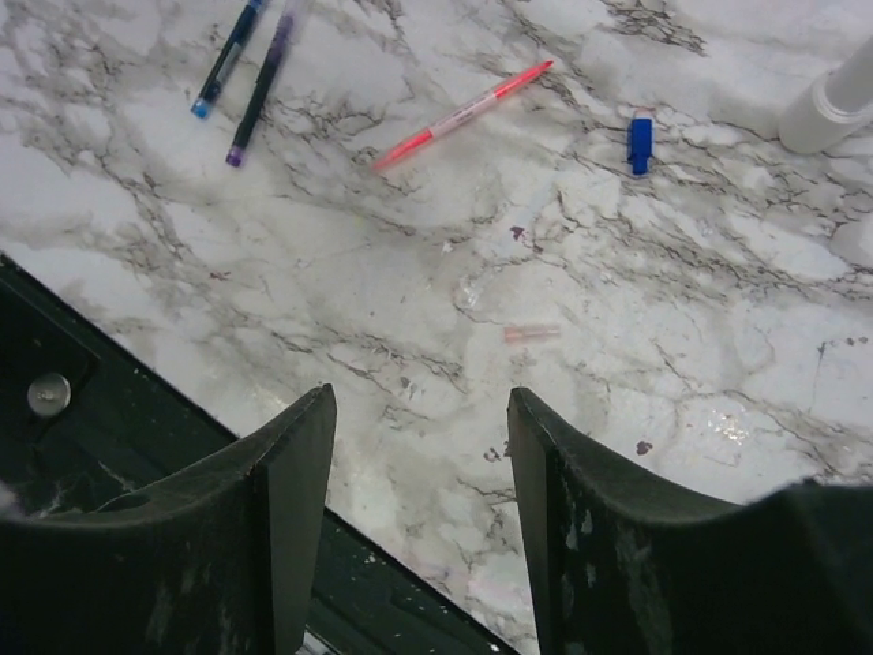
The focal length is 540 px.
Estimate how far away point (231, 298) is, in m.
0.354
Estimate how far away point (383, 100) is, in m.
0.362
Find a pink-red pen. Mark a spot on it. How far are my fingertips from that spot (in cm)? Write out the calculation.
Where the fingertips would meet: pixel (419, 401), depth ~ 14.9 cm
Pink-red pen: pixel (489, 98), depth ~ 34.7 cm
Forward = object depth - fingertip depth = 34.7 - 14.9 = 19.8 cm
Right of the fingertips ~ 3.7 cm
Down from the fingertips ~ -17.1 cm
Straight-line distance = sqrt(forward**2 + right**2 + down**2) = sqrt(19.8**2 + 3.7**2 + (-17.1)**2) = 26.4 cm
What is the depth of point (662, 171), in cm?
33.8
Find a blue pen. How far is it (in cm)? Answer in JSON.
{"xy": [243, 27], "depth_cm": 37.3}
